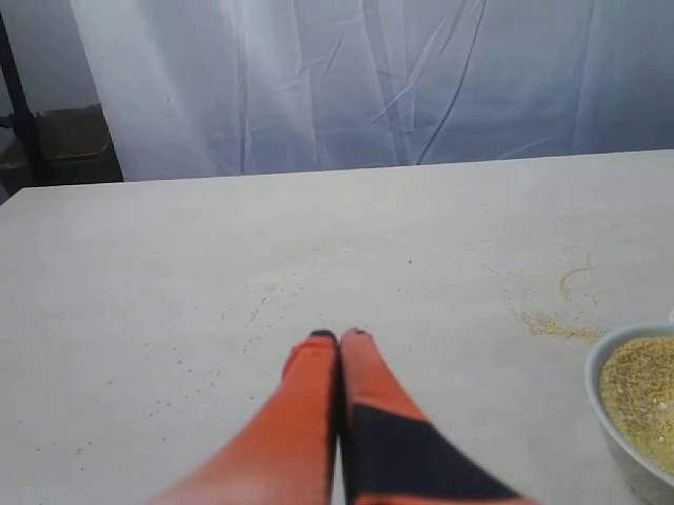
more distant of point [468, 228] / the bowl at pixel [622, 422]	Point [468, 228].
the grain at pixel [641, 396] depth value	29 centimeters.
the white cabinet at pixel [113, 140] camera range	Not visible.
